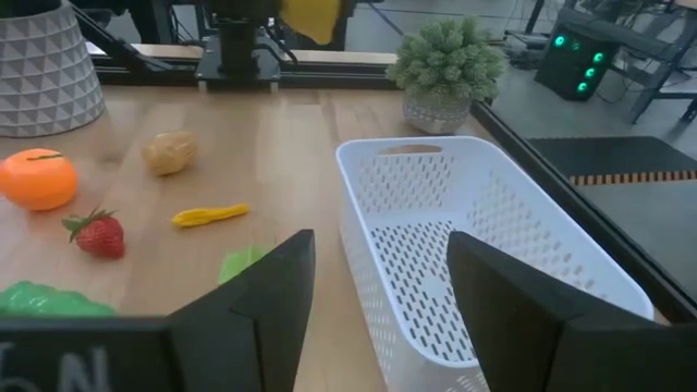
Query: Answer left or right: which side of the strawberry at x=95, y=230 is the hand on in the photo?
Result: right
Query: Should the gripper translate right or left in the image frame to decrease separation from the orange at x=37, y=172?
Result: left
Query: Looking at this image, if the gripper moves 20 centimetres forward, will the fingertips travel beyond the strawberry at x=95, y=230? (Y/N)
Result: Y
